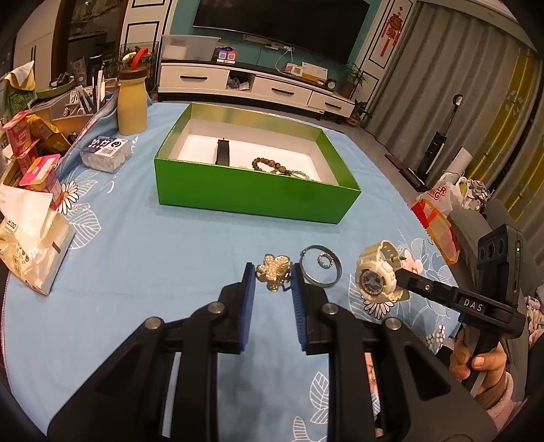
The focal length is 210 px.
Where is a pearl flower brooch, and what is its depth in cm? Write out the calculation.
Location: (273, 267)
Edges: (270, 291), (274, 256)
Span in the image = √((274 - 270)² + (291 - 256)²) = 35 px
True span ≈ 2.3 cm
Depth = focal length × true span / span in the image = 210 × 2.3 / 35 = 13.8 cm
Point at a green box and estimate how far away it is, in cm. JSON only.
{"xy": [252, 189], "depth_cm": 25.2}
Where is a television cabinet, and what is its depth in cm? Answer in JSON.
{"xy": [252, 86], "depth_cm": 163.8}
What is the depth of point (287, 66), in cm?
175.0
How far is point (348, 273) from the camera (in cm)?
26.5
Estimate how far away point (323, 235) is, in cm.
30.1
